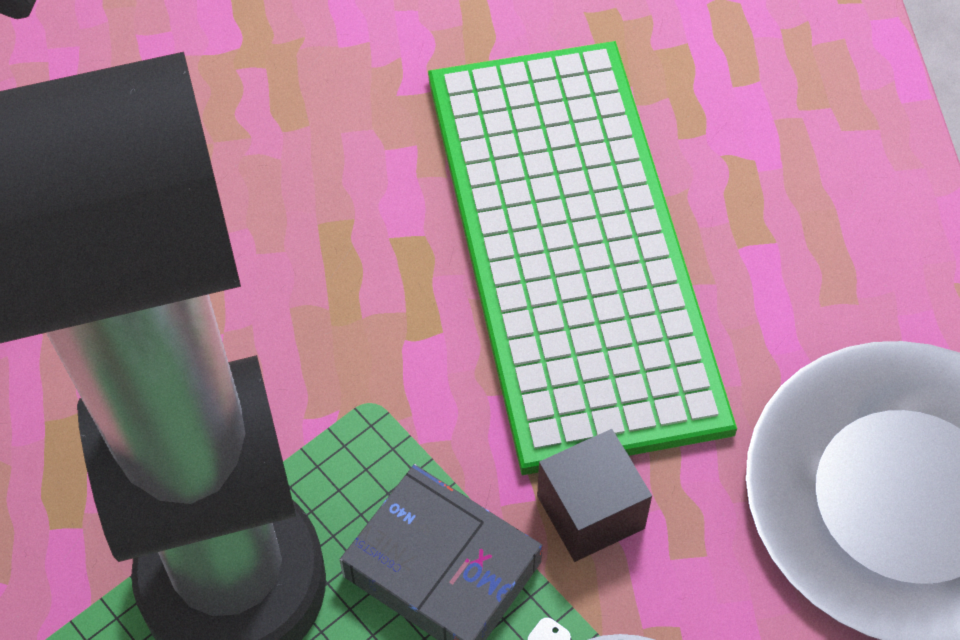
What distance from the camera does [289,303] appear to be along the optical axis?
3.375 ft

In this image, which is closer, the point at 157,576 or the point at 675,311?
the point at 157,576

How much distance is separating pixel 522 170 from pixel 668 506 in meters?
0.243

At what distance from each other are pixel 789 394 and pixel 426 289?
0.766 feet

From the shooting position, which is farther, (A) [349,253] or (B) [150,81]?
(A) [349,253]

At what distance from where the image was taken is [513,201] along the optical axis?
1047 mm

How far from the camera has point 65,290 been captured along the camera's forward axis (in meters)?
0.512

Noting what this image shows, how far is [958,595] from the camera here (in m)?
0.921

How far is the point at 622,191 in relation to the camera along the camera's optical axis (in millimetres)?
1055

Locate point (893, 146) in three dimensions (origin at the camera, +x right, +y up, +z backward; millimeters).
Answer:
(274, 115, -1090)

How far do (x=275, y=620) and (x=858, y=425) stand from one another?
363 mm

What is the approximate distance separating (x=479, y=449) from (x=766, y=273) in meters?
0.219

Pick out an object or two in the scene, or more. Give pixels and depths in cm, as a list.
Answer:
- box (441,559): 91.2 cm

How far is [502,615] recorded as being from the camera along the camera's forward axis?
0.922 m

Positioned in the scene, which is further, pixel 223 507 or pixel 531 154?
pixel 531 154

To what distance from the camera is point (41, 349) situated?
101.2 cm

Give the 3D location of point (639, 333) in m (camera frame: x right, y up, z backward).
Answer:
(0.097, -0.008, -0.998)

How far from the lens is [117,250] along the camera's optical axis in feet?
1.661
